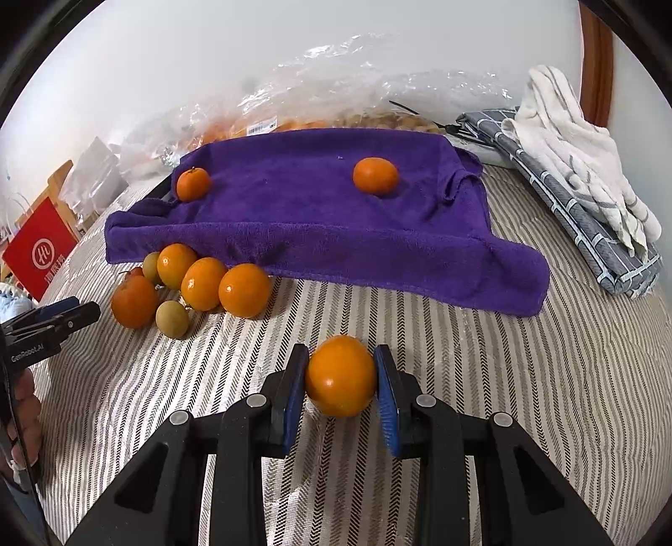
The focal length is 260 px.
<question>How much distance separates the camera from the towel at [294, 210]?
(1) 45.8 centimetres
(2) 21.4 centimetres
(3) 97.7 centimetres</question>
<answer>2</answer>
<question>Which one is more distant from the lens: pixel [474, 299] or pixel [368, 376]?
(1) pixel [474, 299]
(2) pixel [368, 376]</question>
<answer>1</answer>
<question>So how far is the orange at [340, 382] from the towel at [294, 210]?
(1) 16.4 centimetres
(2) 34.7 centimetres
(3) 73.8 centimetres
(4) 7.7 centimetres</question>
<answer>1</answer>
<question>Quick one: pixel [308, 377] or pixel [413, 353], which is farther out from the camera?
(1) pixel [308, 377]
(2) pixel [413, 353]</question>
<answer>2</answer>
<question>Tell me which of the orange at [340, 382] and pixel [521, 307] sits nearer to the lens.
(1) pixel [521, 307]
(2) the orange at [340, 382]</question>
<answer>2</answer>
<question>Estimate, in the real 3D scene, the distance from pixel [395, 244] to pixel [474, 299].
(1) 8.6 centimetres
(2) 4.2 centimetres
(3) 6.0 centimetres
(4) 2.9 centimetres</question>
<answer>3</answer>
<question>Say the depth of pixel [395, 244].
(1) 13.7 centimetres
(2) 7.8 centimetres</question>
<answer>1</answer>
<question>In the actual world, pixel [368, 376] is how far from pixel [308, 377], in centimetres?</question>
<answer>2.4 centimetres.</answer>
